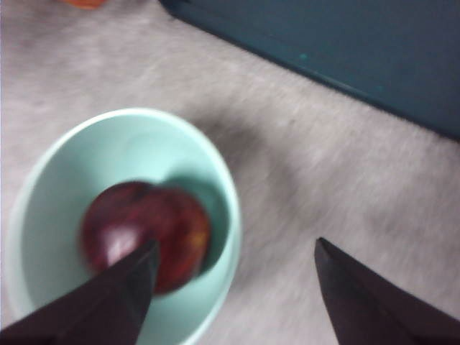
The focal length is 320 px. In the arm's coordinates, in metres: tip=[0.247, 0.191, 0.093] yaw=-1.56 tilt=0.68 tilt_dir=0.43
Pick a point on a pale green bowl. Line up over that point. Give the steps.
Pale green bowl: pixel (126, 144)
Going straight down, the gripper lands at: (273, 250)
Error right in the image: about -0.073 m
Error up in the image: about 0.058 m
Image right, in the arm's axes = (cos(yaw), sin(yaw)) = (cos(-1.56), sin(-1.56)) = (0.011, -1.000)
Image up, in the arm's axes = (-sin(yaw), cos(yaw)) = (1.000, 0.011)
Move = error right * image right + error up * image up = -0.073 * (0.011, -1.000) + 0.058 * (1.000, 0.011) = (0.057, 0.074) m
Target = tip + move = (0.247, 0.191) + (0.057, 0.074) = (0.304, 0.265) m
Length of the move = sqrt(0.057^2 + 0.074^2) = 0.093 m
Lined up to begin with (within 0.02 m)? 0.093 >= 0.02, so no
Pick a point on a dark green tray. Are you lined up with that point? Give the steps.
Dark green tray: pixel (389, 53)
Going straight down, the gripper lands at: (273, 250)
Error right in the image: about 0.069 m
Error up in the image: about 0.111 m
Image right, in the arm's axes = (cos(yaw), sin(yaw)) = (cos(-1.56), sin(-1.56)) = (0.011, -1.000)
Image up, in the arm's axes = (-sin(yaw), cos(yaw)) = (1.000, 0.011)
Move = error right * image right + error up * image up = 0.069 * (0.011, -1.000) + 0.111 * (1.000, 0.011) = (0.112, -0.068) m
Target = tip + move = (0.247, 0.191) + (0.112, -0.068) = (0.359, 0.123) m
Length of the move = sqrt(0.112^2 + (-0.068)^2) = 0.131 m
Lined up (within 0.02 m)? 0.131 >= 0.02, so no
